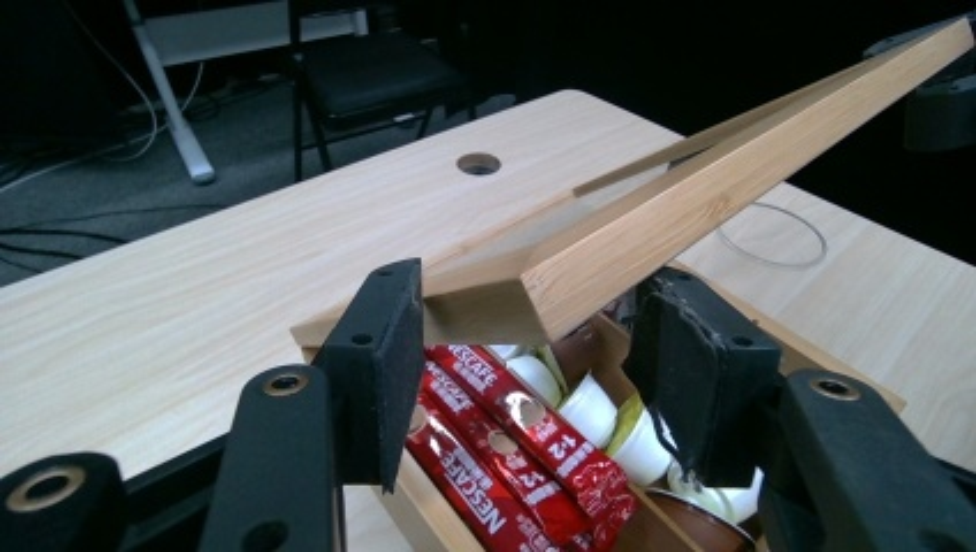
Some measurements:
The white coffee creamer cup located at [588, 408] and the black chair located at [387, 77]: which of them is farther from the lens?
The black chair.
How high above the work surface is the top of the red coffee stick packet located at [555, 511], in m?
0.079 m.
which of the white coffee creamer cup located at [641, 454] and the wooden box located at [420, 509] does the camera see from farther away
The white coffee creamer cup.
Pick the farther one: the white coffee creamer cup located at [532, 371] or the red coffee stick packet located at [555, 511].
The white coffee creamer cup.
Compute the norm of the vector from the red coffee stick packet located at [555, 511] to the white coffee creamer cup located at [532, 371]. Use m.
0.081 m.
